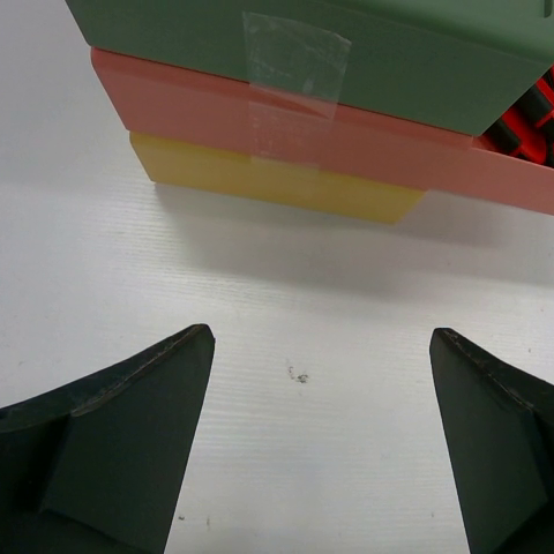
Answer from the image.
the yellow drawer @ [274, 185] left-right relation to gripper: left
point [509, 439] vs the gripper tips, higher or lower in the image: lower
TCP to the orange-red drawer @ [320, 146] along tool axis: 14.6 cm
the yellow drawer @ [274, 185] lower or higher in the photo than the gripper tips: higher
